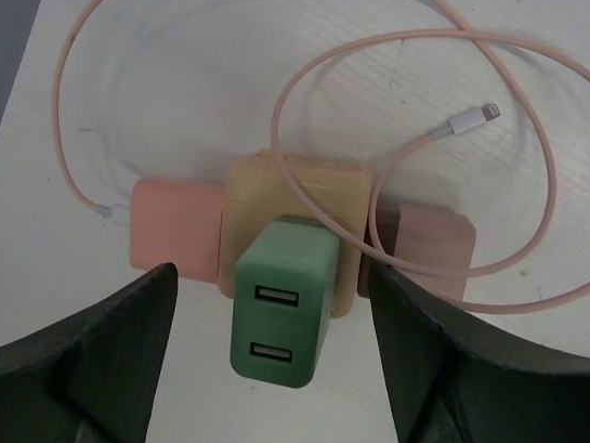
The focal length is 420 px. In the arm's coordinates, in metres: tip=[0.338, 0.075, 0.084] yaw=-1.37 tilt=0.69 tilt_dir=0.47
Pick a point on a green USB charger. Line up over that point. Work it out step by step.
Green USB charger: at (286, 270)
Spot straight below the gripper: (273, 268)
Offset right in the picture: about 0.011 m
Offset up in the picture: about 0.011 m
Picture right, in the arm's axes = (cos(yaw), sin(yaw)) = (cos(-1.37), sin(-1.37)) = (0.199, -0.980)
Picture up, in the arm's axes = (-sin(yaw), cos(yaw)) = (0.980, 0.199)
Move = offset right * picture right + offset up * picture up = 0.011 * (0.199, -0.980) + 0.011 * (0.980, 0.199) = (0.013, -0.009) m
Target = tip + move = (0.338, 0.075) + (0.013, -0.009) = (0.351, 0.066) m
Distance to move = sqrt(0.013^2 + (-0.009)^2) = 0.016 m
Lined up already (within 0.02 m)? 0.016 < 0.02, so yes
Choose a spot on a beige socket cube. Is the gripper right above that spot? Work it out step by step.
Beige socket cube: at (337, 183)
Spot straight below the gripper: (273, 268)
Offset right in the picture: about 0.020 m
Offset up in the picture: about 0.028 m
Picture right, in the arm's axes = (cos(yaw), sin(yaw)) = (cos(-1.37), sin(-1.37)) = (0.199, -0.980)
Picture up, in the arm's axes = (-sin(yaw), cos(yaw)) = (0.980, 0.199)
Move = offset right * picture right + offset up * picture up = 0.020 * (0.199, -0.980) + 0.028 * (0.980, 0.199) = (0.031, -0.014) m
Target = tip + move = (0.338, 0.075) + (0.031, -0.014) = (0.369, 0.061) m
Distance to move = sqrt(0.031^2 + (-0.014)^2) = 0.034 m
Lined up (within 0.02 m)? 0.034 >= 0.02, so no
